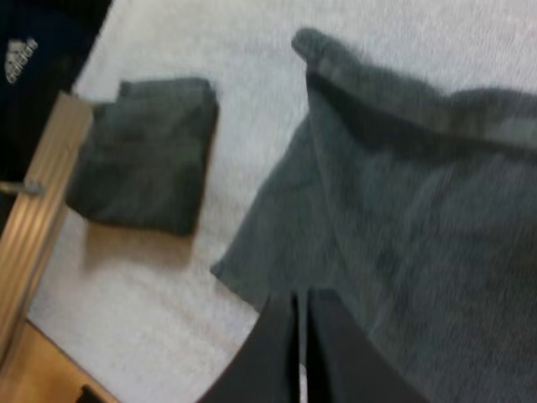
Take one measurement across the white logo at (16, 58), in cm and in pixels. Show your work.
Actual span ≈ 3.0 cm
Opposite edges: (7, 52), (26, 64)
Span in the image = √((26 − 7)² + (64 − 52)²) = 22 px
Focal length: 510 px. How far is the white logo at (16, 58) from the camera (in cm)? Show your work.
Distance = focal length × actual span ÷ span in the image = 510 × 3.0 ÷ 22 = 69.5 cm
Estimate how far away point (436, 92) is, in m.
0.356
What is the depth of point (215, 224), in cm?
43.6
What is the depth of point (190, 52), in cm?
50.3
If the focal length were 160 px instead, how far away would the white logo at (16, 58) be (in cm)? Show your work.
Distance = focal length × actual span ÷ span in the image = 160 × 3.0 ÷ 22 = 21.8 cm
